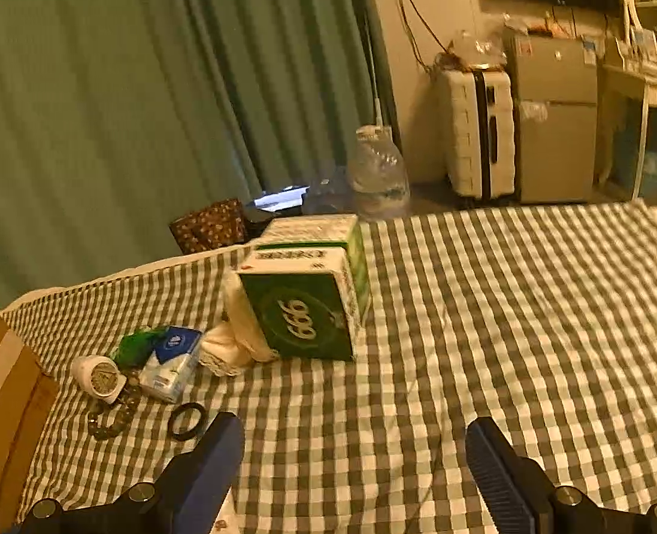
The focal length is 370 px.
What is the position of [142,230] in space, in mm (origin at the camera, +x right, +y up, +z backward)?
(-671, 149, -1215)

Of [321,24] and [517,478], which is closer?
[517,478]

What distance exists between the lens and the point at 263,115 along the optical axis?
184.9cm

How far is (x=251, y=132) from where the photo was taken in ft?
6.18

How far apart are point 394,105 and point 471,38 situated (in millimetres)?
527

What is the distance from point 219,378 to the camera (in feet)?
1.00

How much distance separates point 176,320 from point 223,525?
0.24 meters

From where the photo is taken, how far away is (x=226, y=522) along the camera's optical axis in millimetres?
196

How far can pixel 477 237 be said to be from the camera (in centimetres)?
36.1

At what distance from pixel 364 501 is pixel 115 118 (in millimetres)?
1374

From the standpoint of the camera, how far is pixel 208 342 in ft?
0.98

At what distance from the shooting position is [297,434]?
0.24 m

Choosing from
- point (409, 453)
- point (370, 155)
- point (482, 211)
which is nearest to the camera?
point (409, 453)

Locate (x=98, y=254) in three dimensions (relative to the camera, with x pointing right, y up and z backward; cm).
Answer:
(-70.8, 6.2, -97.8)

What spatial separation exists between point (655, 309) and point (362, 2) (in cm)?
178.8

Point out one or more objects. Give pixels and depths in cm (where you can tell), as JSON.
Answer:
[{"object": "plastic bottle", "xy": [377, 171], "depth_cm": 138.8}, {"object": "ring", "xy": [188, 419]}]

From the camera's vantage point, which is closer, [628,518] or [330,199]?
[628,518]

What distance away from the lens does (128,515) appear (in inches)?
2.26
